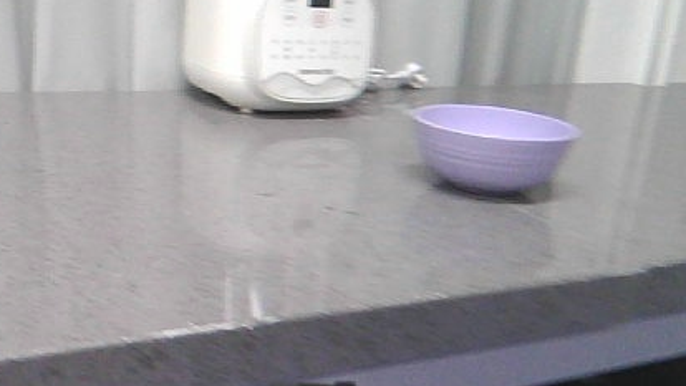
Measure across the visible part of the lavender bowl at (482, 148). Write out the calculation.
Real size ≈ 11.4 cm
Endpoints: (418, 143), (562, 156)
Apparent size = √((562 − 418)² + (156 − 143)²) = 145 px
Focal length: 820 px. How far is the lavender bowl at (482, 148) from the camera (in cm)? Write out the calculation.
Distance = focal length × real size ÷ apparent size = 820 × 11.4 ÷ 145 = 64.5 cm
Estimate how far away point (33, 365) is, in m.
0.40
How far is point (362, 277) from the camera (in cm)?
51.1
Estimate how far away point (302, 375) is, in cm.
46.9
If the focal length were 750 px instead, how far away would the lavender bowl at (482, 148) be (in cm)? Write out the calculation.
Distance = focal length × real size ÷ apparent size = 750 × 11.4 ÷ 145 = 59.0 cm
